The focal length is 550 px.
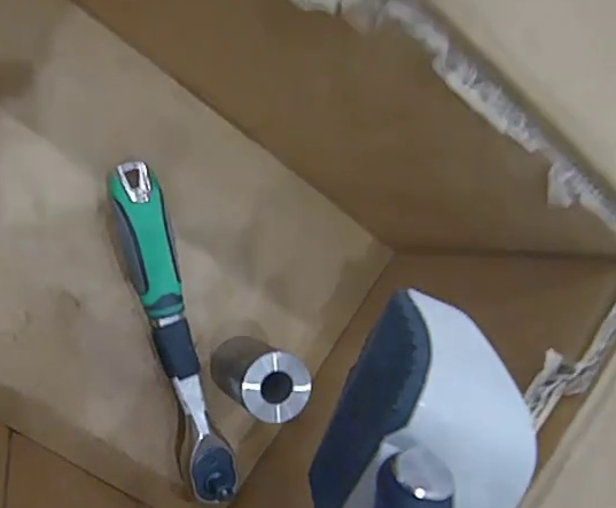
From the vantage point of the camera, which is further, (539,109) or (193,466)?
(193,466)

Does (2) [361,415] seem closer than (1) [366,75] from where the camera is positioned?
Yes

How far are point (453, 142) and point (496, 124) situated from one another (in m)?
0.023

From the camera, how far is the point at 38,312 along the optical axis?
27.9cm

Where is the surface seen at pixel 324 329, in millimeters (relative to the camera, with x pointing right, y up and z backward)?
(8, -50, -368)

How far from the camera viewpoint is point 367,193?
1.068 feet

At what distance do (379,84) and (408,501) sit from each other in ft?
0.597

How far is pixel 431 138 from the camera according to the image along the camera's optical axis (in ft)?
0.813

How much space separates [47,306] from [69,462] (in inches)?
3.66

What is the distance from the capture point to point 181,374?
1.000 feet

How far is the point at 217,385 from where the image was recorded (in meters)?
0.332

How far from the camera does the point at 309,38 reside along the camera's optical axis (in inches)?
8.76

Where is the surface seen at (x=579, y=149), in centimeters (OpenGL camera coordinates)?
(9.2, 3.6, -22.7)

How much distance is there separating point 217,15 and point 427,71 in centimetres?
8.8

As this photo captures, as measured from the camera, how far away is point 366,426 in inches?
3.76

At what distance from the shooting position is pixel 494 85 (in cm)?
21.2

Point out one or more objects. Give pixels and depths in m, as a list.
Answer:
- green handle [158, 296]: 0.292 m
- short metal socket [265, 380]: 0.308 m

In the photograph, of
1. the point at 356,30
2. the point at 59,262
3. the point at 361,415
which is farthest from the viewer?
the point at 59,262
